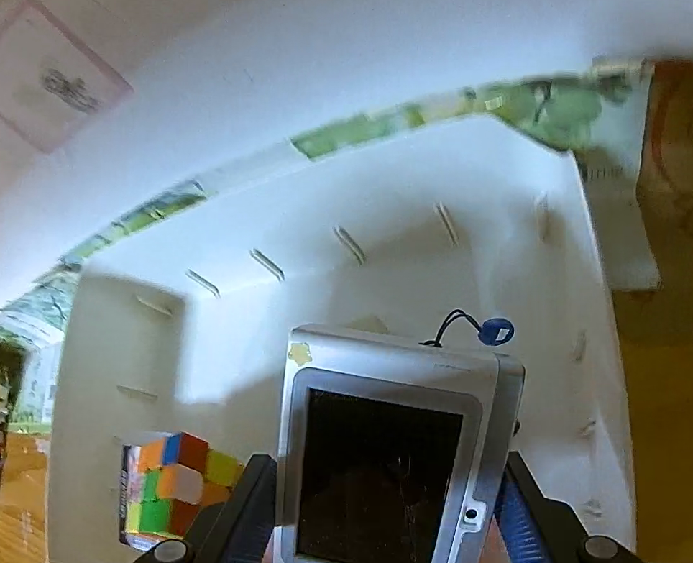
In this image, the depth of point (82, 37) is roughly 14 cm.
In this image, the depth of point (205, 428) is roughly 28 cm.
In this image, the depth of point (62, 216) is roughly 24 cm.
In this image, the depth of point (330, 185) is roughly 22 cm.
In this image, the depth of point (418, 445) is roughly 10 cm.
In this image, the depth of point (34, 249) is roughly 27 cm.
